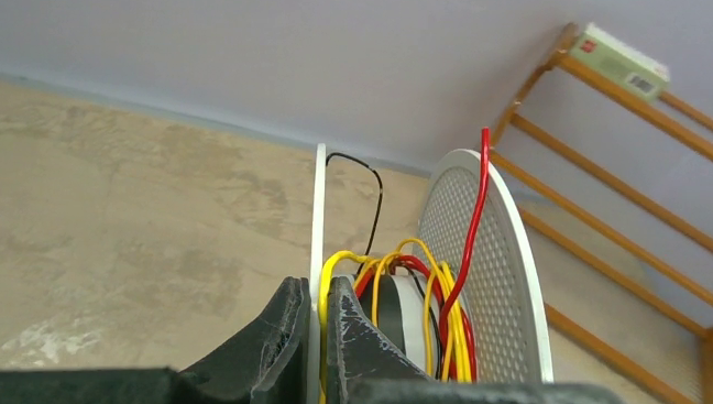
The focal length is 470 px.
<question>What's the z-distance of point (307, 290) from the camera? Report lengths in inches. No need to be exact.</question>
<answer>5 inches</answer>
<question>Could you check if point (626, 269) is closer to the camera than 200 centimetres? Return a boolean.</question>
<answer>true</answer>
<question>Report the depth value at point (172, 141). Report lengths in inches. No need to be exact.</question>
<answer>25 inches</answer>
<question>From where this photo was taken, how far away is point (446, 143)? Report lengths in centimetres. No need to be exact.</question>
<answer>79 centimetres</answer>
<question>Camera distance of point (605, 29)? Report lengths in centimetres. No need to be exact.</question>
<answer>64 centimetres</answer>
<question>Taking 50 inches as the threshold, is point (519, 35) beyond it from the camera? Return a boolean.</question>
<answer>false</answer>
